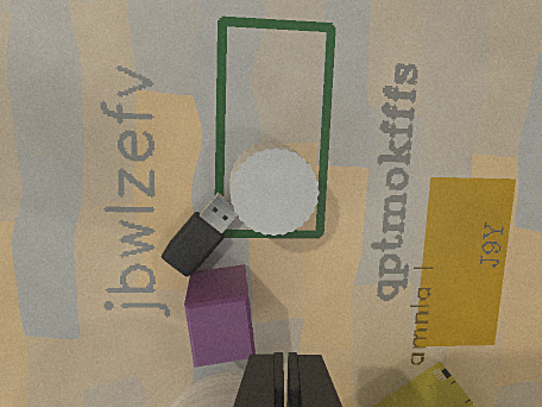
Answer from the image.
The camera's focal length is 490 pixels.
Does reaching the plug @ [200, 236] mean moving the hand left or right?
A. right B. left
B.
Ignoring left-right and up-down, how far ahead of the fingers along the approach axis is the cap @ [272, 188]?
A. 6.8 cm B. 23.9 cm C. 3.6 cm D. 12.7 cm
A.
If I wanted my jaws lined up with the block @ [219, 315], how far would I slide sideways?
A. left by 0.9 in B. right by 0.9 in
A.
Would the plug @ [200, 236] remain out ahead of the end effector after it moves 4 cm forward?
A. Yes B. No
A.
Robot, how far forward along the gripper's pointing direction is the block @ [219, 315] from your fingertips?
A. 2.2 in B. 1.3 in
A.
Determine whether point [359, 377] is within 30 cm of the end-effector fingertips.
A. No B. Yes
B.
